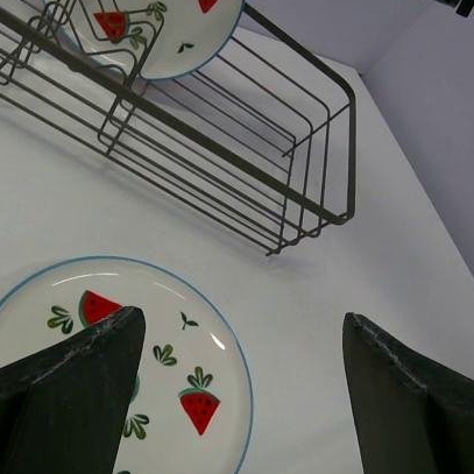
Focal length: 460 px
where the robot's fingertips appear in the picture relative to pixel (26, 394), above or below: above
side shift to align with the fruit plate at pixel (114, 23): left 145 millimetres
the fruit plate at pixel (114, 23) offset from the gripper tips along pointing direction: 405 millimetres
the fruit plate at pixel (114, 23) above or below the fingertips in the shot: above
